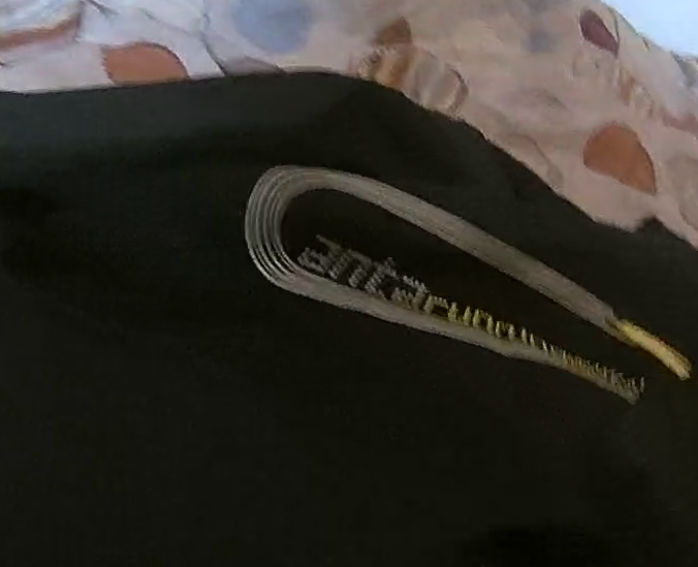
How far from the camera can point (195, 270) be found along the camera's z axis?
0.283m

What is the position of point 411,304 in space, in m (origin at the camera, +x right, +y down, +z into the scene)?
(0.026, 0.008, 0.319)

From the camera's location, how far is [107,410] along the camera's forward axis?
7.85 inches

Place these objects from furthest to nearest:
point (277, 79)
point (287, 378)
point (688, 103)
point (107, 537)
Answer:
point (688, 103)
point (277, 79)
point (287, 378)
point (107, 537)

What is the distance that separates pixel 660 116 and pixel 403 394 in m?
0.415

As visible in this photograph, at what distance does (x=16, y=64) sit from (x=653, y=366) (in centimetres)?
34.2

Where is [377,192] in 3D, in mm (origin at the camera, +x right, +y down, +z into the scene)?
(12, -38, 323)

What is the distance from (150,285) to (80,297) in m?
0.032

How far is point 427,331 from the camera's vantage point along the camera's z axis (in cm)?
30.6

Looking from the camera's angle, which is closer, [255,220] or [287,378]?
[287,378]

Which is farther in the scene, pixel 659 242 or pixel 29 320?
pixel 659 242

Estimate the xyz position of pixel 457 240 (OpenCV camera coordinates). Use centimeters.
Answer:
(4.6, -1.9, 33.1)

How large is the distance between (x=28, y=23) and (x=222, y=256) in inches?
8.17

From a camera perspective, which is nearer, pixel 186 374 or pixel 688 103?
pixel 186 374

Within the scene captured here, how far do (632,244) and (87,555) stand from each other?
314 millimetres

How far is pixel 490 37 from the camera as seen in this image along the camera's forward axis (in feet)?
1.796

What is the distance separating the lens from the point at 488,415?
26.8 centimetres

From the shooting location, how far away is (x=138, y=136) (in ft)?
0.986

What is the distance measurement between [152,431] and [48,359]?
37 mm

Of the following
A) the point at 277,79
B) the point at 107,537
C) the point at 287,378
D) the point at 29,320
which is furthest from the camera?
the point at 277,79

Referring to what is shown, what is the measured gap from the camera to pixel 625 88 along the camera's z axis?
567mm

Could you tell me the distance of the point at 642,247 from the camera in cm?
38.7

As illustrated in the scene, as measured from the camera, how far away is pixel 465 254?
0.332m
